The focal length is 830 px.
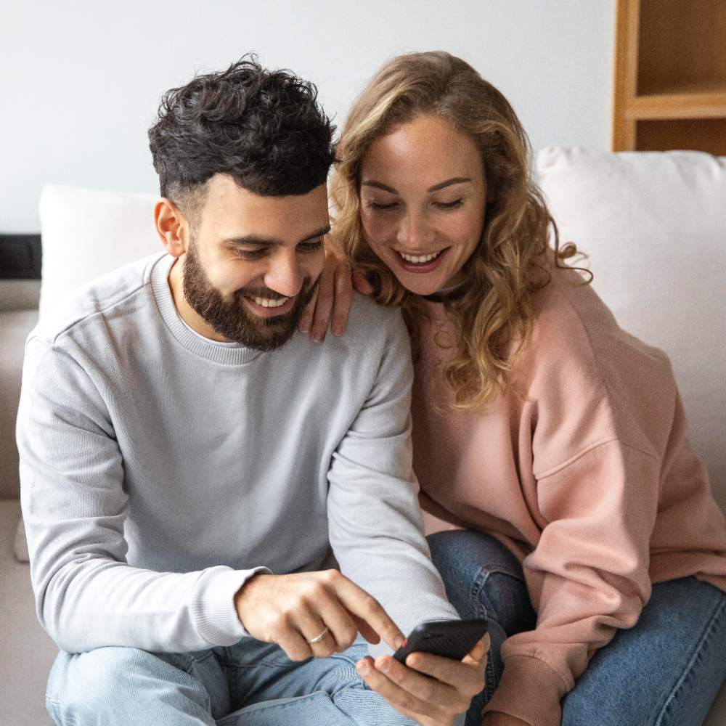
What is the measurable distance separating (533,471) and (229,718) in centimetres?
54

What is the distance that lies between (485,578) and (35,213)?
131 centimetres

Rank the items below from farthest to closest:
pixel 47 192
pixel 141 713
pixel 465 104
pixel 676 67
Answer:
pixel 676 67 > pixel 47 192 > pixel 465 104 > pixel 141 713

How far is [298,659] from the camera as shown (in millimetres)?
873

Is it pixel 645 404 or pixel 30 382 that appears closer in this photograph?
pixel 30 382

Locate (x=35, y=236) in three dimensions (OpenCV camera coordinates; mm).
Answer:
(-735, -285, 1870)

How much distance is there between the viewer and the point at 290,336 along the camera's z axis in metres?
1.08

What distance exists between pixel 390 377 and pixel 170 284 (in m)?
0.33

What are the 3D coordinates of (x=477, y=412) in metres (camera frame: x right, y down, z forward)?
(0.17, 0.07, 1.24)

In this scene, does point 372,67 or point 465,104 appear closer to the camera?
point 465,104

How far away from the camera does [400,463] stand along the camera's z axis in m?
1.19

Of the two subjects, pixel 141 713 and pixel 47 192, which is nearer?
pixel 141 713

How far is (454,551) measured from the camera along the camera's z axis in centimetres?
129

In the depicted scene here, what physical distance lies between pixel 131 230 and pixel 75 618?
829 mm

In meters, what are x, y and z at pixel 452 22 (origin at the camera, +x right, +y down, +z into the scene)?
(0.20, -0.76, 1.85)

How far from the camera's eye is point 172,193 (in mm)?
1022

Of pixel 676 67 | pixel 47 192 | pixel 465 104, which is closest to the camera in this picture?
pixel 465 104

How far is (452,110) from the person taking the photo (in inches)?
43.7

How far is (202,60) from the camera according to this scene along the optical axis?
71.8 inches

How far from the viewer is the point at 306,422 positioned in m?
1.16

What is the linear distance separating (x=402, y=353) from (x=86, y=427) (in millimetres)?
449

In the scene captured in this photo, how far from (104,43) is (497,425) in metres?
1.23

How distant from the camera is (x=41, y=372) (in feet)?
3.37
